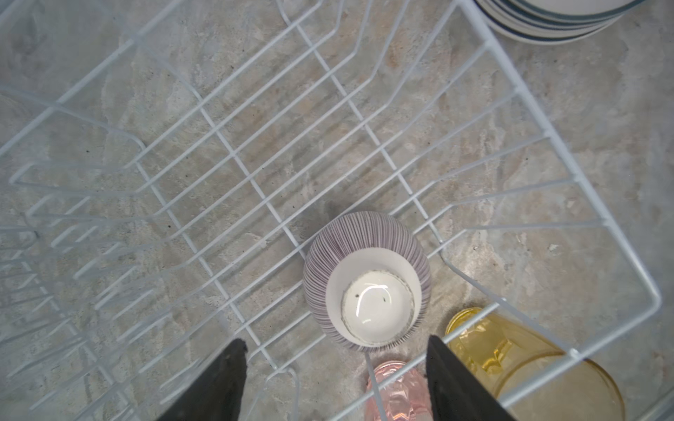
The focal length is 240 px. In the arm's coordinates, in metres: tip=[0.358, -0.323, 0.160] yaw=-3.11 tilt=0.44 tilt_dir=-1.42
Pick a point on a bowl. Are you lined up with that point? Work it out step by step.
Bowl: at (368, 280)
Going straight down, the gripper lands at: (334, 288)
Error right in the picture ≈ 0.023 m
Error up in the picture ≈ 0.008 m
Picture right, in the arm's axes = (cos(yaw), sin(yaw)) = (cos(-3.11), sin(-3.11)) = (-1.000, -0.032)
Picture up, in the arm's axes = (-sin(yaw), cos(yaw)) = (0.032, -1.000)
Move = error right × picture right + error up × picture up = 0.023 × (-1.000, -0.032) + 0.008 × (0.032, -1.000) = (-0.023, -0.009) m
Goal = tip + move = (0.358, -0.323) + (-0.023, -0.009) = (0.335, -0.332) m
Length of the move = √((-0.023)² + (-0.009)²) = 0.025 m
Lined up (within 0.02 m)? 0.025 ≥ 0.02, so no
